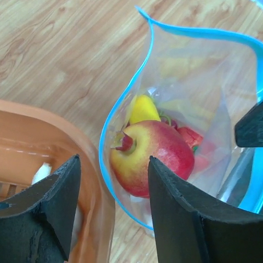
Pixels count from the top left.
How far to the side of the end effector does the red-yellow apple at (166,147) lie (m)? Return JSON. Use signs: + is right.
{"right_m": 0.041}

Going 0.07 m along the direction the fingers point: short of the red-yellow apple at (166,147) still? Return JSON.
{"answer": false}

